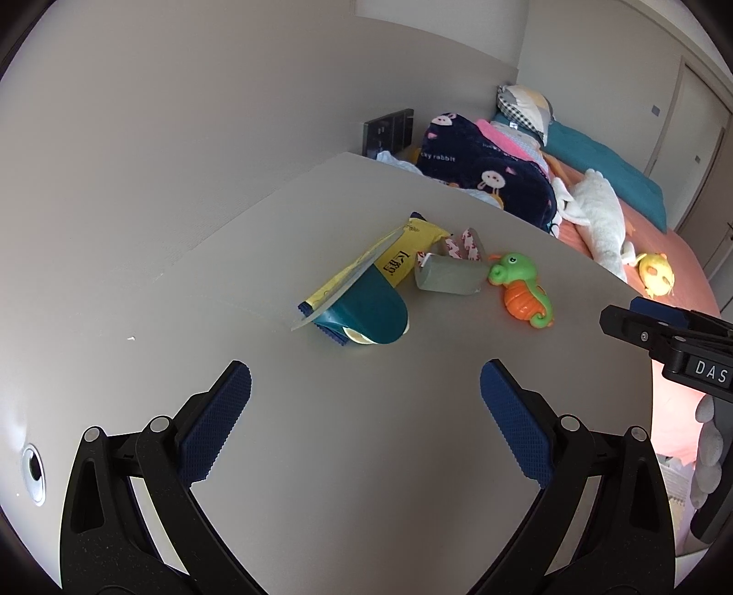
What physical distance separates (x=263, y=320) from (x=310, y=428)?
89 millimetres

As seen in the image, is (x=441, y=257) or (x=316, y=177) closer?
(x=441, y=257)

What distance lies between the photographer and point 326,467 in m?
0.14

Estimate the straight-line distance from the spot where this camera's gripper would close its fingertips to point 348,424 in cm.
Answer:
5.7

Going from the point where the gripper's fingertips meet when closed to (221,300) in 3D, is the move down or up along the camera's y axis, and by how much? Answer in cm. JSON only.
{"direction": "up", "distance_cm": 2.7}

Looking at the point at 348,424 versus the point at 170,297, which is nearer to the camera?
the point at 348,424

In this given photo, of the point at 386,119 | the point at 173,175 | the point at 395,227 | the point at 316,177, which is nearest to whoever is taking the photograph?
the point at 173,175

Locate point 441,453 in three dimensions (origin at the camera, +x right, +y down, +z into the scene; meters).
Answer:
(0.046, 0.100, 0.150)

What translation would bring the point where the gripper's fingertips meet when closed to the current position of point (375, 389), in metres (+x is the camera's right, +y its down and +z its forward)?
(0.006, 0.029, 0.045)

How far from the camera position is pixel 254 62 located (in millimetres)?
185

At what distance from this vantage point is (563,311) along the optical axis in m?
0.23

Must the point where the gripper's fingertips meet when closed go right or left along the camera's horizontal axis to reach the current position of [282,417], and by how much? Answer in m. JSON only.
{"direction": "left", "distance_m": 0.053}

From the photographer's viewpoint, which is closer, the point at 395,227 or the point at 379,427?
the point at 379,427

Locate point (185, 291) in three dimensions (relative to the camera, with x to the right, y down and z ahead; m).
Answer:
(-0.160, 0.000, 0.212)

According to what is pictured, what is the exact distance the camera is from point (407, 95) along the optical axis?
1.481ft

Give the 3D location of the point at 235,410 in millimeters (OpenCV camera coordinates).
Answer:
(-49, 44, 90)

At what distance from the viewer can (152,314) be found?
194 millimetres

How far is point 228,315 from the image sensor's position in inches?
7.95

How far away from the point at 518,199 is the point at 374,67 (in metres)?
0.33

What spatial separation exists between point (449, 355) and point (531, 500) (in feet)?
0.41

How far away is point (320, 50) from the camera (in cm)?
23.5

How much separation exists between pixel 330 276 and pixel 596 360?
0.847 ft

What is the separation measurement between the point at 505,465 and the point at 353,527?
0.10 metres

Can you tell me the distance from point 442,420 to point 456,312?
0.291 feet

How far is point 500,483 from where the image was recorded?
0.445 feet

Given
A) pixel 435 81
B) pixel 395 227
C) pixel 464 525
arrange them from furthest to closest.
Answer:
1. pixel 435 81
2. pixel 395 227
3. pixel 464 525

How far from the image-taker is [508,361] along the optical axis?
0.19 m
